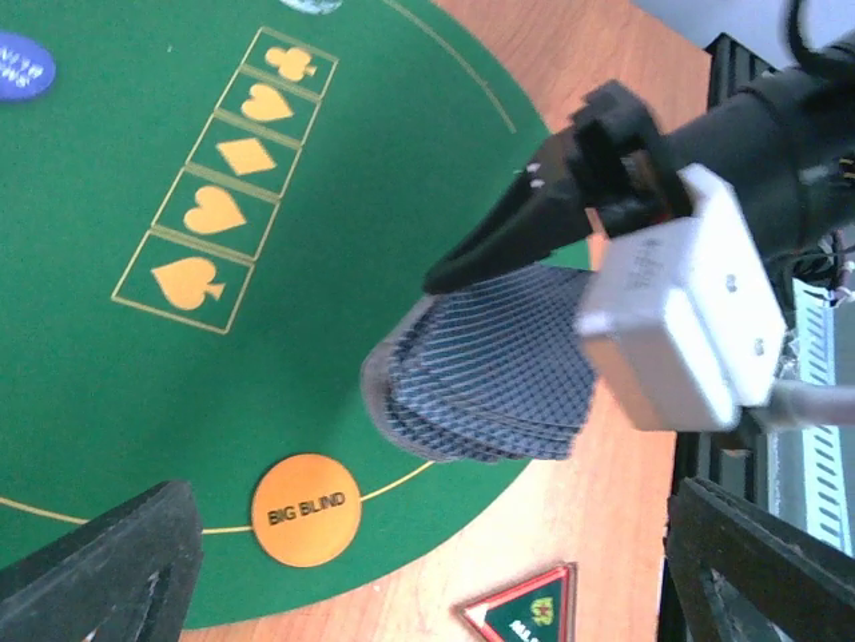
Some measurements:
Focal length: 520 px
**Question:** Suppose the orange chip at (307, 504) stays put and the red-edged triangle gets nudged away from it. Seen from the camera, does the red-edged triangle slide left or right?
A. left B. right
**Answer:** B. right

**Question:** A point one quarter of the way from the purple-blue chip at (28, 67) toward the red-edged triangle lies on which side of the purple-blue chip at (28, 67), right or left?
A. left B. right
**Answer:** B. right

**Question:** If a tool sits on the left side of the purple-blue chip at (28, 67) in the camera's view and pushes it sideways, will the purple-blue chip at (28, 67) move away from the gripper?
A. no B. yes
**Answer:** A. no

